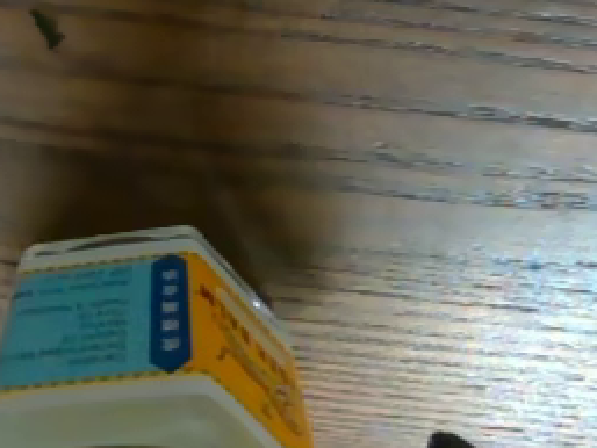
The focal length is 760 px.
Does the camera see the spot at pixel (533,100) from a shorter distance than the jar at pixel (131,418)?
no

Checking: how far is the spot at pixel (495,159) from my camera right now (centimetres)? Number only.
10.4

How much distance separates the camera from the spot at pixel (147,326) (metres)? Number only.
0.080

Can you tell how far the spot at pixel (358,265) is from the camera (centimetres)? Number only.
10.9

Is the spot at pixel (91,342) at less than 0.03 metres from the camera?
no

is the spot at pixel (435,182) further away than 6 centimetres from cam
yes

